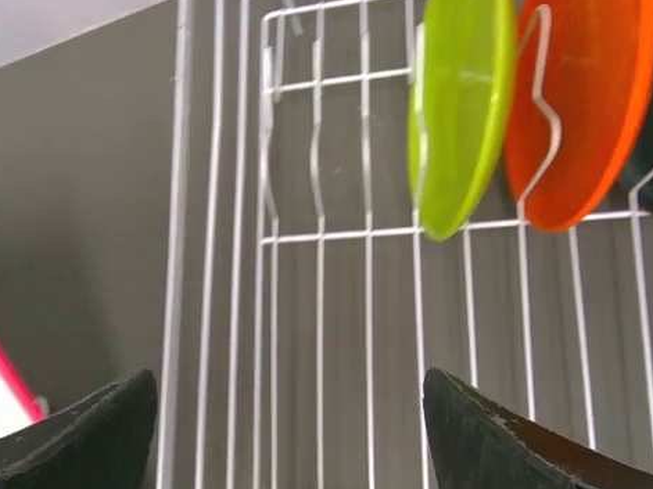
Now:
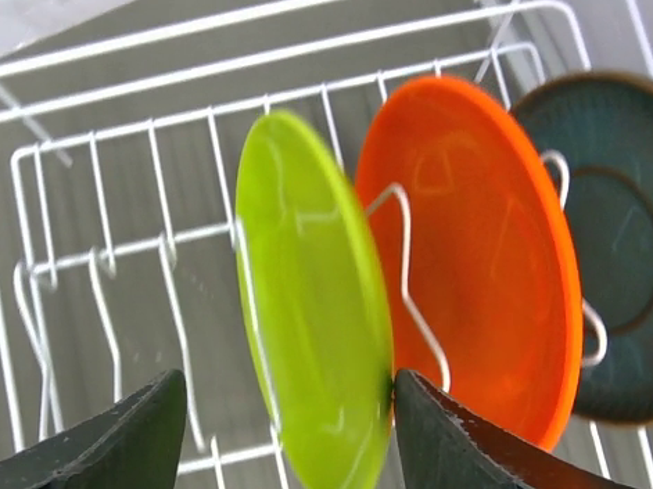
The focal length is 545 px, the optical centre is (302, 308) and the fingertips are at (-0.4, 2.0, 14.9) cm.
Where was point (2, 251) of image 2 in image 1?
[249, 79]
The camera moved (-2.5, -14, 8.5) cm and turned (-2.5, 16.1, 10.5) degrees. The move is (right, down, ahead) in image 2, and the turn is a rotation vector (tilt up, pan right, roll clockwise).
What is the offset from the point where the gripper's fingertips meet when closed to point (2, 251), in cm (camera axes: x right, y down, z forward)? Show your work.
In image 1: (249, 79)
Lens distortion: small
Without the rotation = (249, 79) rotated by (2.5, -16.1, -10.5) degrees = (34, 60)
Shift in y = 60 - 251 = -191 px
Pixels from centre = 60 - 308 = -248 px
Depth = (focal length · move down - pixels from centre · move ahead) / shift = (545 · (-14) - (-248) · 8.5) / (-191) = (-7630 - (-2108)) / (-191) = -5522 / (-191) = 28.9 cm
Right of the camera ≈ -16.1 cm
Down from the camera ≈ -3.0 cm
From the fingertips = (right, down, depth) - fingertips = (-16.1, -3.0, 28.9) - (-0.4, 2.0, 14.9) = (-15.7, -5.0, 14.0) cm
If I closed now, would that point be between the fingertips? no
